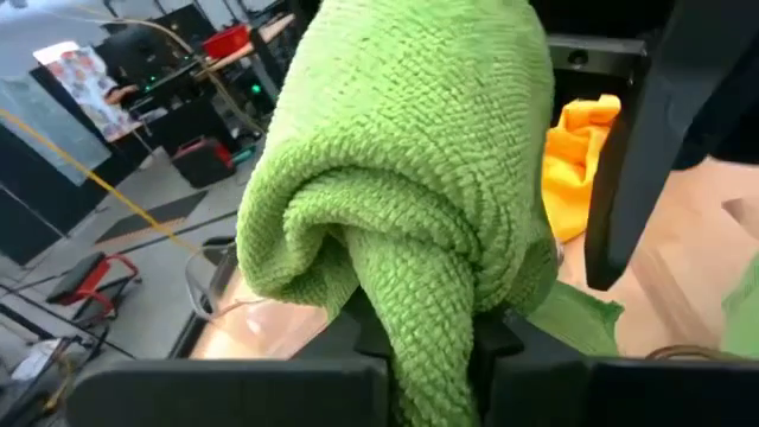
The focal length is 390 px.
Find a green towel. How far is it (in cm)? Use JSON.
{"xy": [391, 206], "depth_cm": 7.4}
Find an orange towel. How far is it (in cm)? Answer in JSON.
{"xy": [575, 140], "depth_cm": 42.7}
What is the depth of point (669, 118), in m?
0.101
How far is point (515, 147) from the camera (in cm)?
8.2
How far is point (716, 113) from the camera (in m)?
0.106
